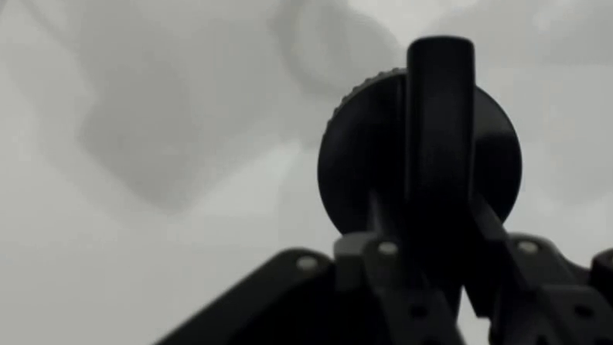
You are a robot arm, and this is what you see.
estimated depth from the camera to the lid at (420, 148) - 0.145 m
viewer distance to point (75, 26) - 0.308 m
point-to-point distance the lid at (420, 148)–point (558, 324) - 0.061 m
